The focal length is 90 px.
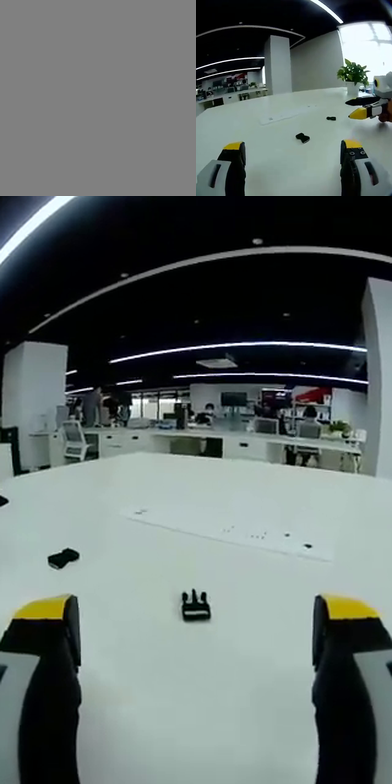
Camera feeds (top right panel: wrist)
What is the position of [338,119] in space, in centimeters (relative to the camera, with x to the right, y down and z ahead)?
(15.3, 7.3, 26.4)

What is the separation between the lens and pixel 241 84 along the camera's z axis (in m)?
3.152

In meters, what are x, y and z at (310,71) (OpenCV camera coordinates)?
(0.518, -0.857, 2.651)

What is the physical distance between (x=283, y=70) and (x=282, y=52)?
0.543 meters

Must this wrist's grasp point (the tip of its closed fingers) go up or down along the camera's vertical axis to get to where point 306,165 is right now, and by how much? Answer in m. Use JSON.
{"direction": "down", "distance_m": 0.054}

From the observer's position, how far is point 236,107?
487mm

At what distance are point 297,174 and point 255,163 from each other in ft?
0.250

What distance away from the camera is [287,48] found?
2.261 metres

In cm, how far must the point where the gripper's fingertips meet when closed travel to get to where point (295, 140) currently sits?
7.4

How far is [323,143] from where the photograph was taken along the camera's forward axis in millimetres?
164

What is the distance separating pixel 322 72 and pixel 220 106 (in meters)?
2.425

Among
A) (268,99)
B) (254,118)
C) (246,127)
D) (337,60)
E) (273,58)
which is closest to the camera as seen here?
(246,127)

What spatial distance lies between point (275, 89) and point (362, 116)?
225.8 centimetres

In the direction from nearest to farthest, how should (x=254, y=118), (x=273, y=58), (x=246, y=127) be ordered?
(x=246, y=127) → (x=254, y=118) → (x=273, y=58)

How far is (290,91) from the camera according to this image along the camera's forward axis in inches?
99.92

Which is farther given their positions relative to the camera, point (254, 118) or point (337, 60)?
point (337, 60)

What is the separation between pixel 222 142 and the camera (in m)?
0.146

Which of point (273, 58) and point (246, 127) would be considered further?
point (273, 58)

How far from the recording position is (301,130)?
0.739ft

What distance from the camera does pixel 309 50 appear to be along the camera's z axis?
249.4cm

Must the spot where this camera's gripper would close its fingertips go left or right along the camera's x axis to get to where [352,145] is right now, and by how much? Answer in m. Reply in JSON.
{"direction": "right", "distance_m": 0.078}

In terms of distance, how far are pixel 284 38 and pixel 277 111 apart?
2.592 m

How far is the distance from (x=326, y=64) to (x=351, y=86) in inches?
68.97

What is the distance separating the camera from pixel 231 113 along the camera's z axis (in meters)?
0.374

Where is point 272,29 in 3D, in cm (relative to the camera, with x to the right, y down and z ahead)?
(-60.4, -201.0, 186.2)

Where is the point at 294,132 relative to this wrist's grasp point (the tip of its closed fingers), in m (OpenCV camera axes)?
(0.009, 0.033, 0.094)
